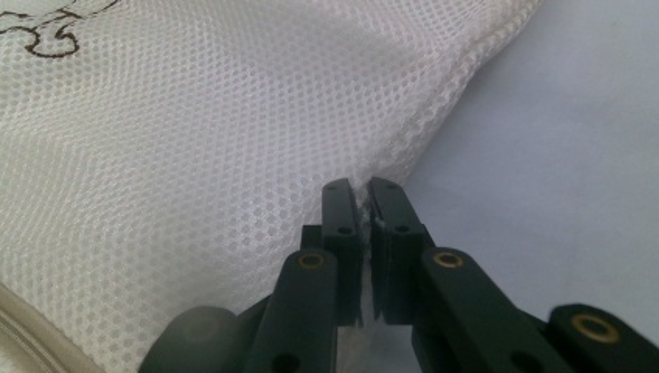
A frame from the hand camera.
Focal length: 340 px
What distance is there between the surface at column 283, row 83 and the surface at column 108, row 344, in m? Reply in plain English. The direct distance between the surface at column 283, row 83 and the surface at column 108, row 344 works out to 0.116 m.
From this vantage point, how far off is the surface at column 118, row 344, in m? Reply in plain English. The surface at column 118, row 344 is at a depth of 0.094 m.
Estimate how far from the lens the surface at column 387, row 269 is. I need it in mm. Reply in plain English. From where the picture was taken, the surface at column 387, row 269 is about 74 mm away.
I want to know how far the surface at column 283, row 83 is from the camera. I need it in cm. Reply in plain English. Seen from the camera, the surface at column 283, row 83 lies at a depth of 15.3 cm.
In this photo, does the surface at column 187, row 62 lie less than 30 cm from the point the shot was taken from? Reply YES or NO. YES
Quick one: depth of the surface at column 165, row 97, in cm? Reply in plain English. The camera sees the surface at column 165, row 97 at a depth of 16.1 cm.
